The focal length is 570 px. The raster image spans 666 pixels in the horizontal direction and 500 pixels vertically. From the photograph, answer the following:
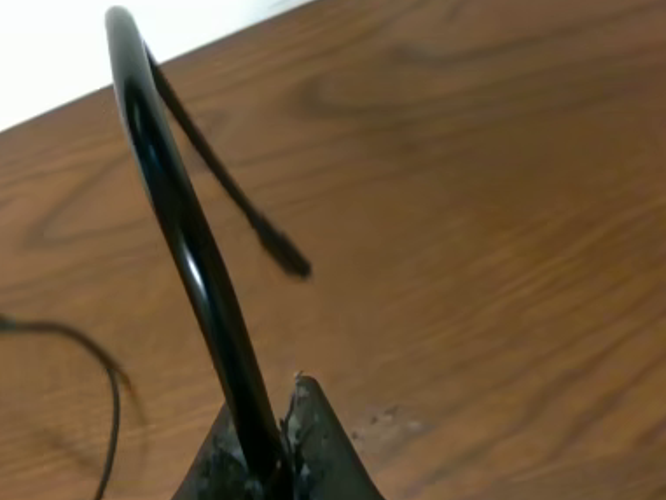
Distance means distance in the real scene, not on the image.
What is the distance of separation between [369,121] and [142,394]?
240mm

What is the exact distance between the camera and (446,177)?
37.8 cm

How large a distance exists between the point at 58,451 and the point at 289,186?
237 millimetres

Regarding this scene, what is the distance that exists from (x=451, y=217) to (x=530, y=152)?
65 millimetres

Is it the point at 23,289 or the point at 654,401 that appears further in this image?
the point at 23,289

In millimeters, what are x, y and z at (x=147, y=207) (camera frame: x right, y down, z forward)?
(-135, -31, 400)

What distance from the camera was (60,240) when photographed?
15.83 inches

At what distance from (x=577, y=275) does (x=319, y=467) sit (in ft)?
1.036

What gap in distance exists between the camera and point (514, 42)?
398 millimetres

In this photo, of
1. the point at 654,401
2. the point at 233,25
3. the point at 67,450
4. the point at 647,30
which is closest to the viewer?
the point at 654,401

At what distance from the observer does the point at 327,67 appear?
1.348 ft

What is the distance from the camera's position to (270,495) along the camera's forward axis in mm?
71

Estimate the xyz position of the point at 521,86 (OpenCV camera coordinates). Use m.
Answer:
(0.123, -0.108, 0.388)

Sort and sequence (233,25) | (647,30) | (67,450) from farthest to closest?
(233,25), (647,30), (67,450)

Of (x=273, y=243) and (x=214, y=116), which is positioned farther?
(x=214, y=116)

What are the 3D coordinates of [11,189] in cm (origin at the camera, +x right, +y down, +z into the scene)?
(-25.4, -4.8, 41.9)

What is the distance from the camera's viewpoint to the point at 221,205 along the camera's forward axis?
0.393m

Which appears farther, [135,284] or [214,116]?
[214,116]

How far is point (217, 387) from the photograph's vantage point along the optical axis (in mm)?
360

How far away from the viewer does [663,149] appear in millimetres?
365

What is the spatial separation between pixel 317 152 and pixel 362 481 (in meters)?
0.341

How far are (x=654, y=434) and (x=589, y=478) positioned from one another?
0.041 metres

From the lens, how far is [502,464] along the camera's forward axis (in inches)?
12.98
